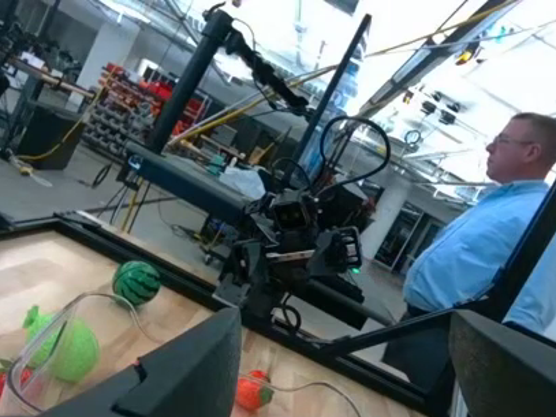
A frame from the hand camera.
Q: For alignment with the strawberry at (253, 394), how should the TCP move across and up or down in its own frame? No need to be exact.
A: It's 6 centimetres left and 22 centimetres down.
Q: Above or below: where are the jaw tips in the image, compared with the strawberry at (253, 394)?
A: In the image, the jaw tips are above the strawberry at (253, 394).
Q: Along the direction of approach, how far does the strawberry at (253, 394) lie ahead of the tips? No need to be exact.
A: About 25 centimetres, forward only.
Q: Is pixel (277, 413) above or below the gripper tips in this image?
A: Pixel (277, 413) appears below the gripper tips in the image.
